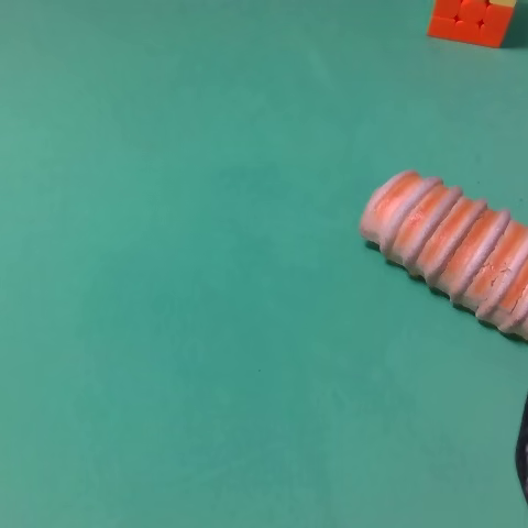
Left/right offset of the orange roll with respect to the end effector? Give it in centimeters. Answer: 13.7 centimetres to the right
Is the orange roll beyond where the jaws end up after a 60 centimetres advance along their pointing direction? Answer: no
